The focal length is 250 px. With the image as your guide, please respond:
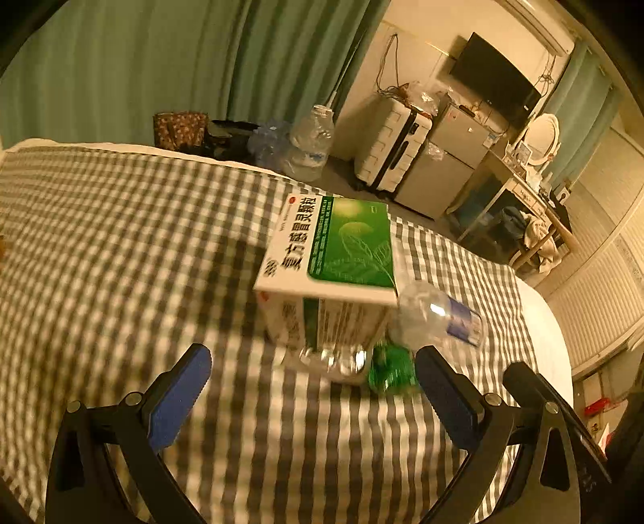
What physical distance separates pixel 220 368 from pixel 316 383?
68 mm

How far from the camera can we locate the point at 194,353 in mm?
91

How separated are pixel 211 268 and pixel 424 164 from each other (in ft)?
4.767

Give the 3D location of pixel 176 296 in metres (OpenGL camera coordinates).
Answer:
(-0.105, -0.016, -0.169)

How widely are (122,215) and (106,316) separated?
108mm

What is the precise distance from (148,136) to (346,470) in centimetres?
144.5

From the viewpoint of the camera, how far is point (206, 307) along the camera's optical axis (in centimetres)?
17.3

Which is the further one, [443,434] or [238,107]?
[238,107]

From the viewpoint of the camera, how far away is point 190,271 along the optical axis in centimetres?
18.4

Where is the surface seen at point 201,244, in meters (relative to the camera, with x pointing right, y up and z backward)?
(-0.097, 0.027, -0.200)

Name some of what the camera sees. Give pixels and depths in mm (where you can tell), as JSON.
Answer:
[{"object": "blue label", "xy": [463, 322]}, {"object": "checked cloth", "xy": [121, 262], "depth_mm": 166}, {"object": "small green packet", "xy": [391, 369]}]

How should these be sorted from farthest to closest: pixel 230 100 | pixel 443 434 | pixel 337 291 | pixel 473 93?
1. pixel 230 100
2. pixel 473 93
3. pixel 443 434
4. pixel 337 291

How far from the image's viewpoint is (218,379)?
14.8 cm

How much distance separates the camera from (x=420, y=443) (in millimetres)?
153

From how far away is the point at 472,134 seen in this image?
3.438 ft

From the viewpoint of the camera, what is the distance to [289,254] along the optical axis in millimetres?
131

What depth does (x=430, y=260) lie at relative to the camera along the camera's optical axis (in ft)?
0.909

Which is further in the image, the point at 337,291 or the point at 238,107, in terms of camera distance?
the point at 238,107
